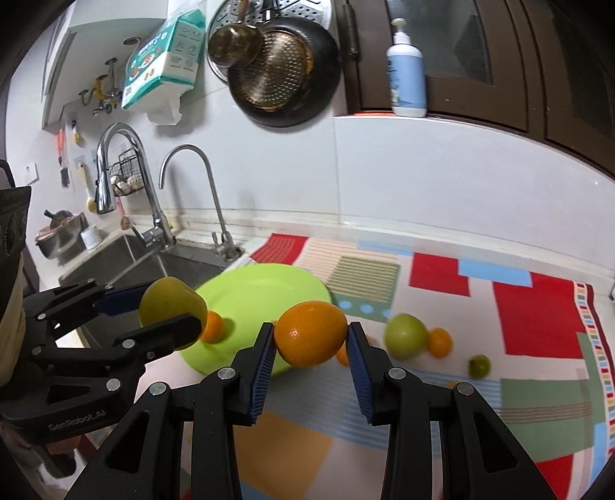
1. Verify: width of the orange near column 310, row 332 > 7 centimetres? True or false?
false
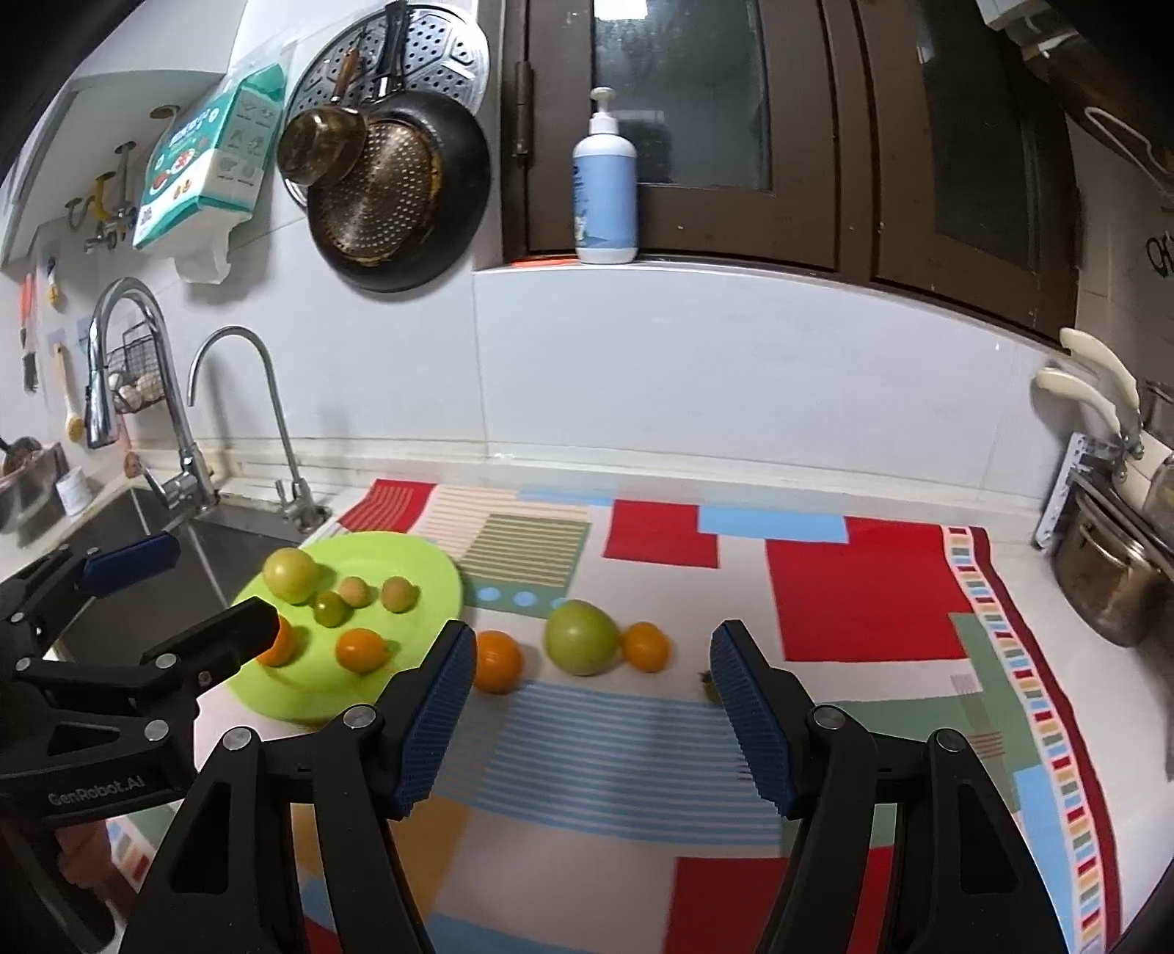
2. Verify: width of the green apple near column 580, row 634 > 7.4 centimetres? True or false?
false
